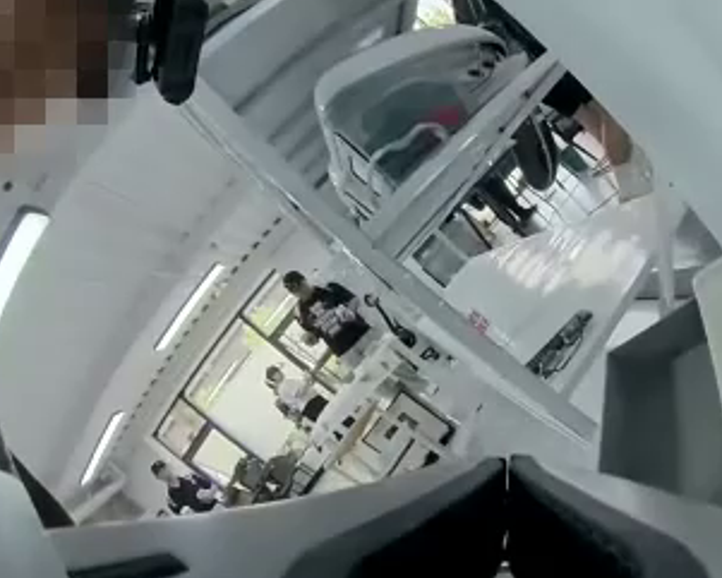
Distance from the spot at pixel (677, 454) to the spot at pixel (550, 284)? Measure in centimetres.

74.1

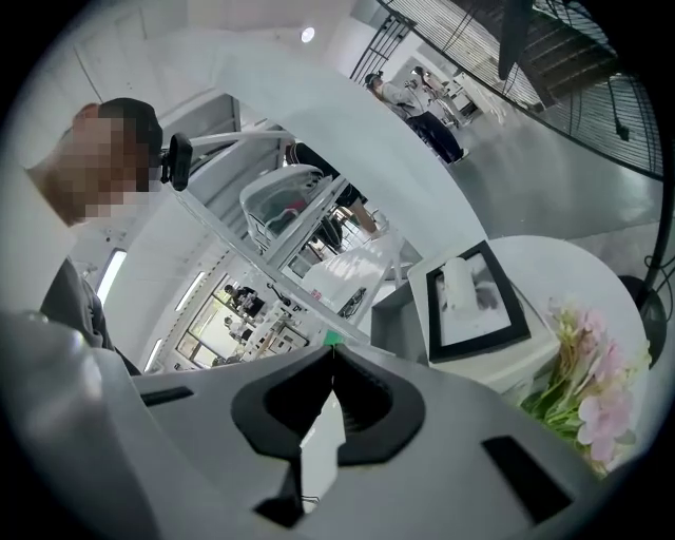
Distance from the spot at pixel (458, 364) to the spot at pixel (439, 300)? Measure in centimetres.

9.6

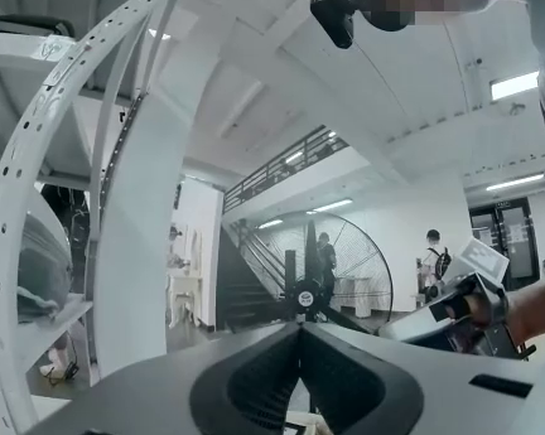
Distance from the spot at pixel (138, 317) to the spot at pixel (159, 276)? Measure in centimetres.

15.8

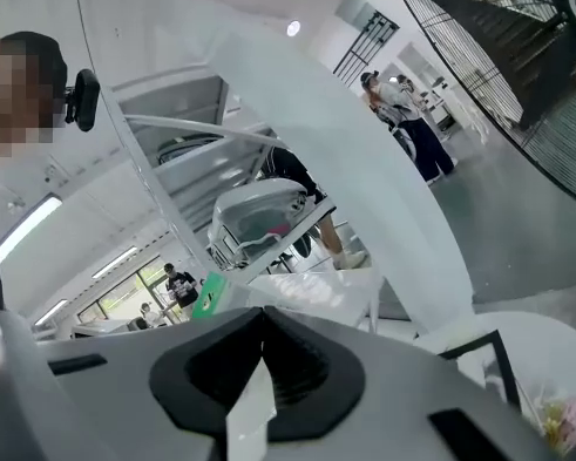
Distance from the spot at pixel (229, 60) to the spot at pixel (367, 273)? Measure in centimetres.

112.7

